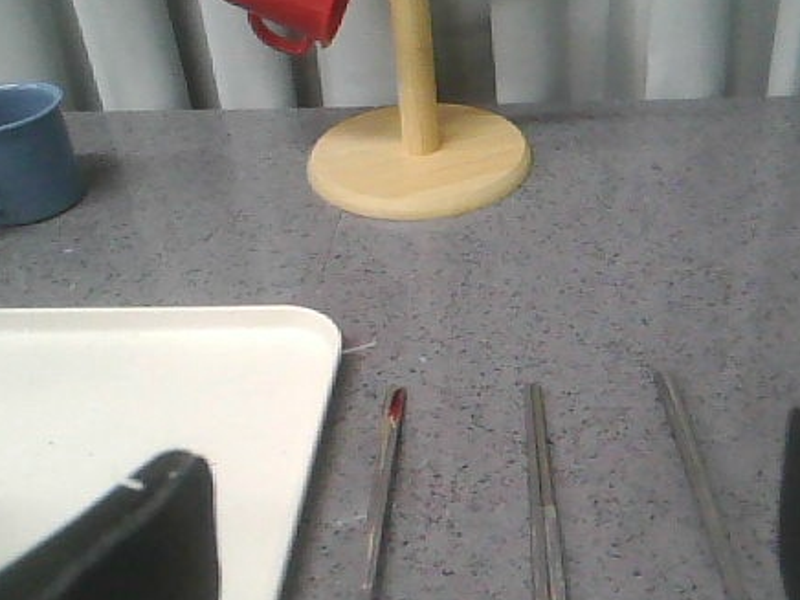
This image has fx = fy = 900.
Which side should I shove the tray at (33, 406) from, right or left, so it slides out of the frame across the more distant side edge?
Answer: left
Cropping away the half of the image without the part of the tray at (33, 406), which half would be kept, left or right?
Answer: left
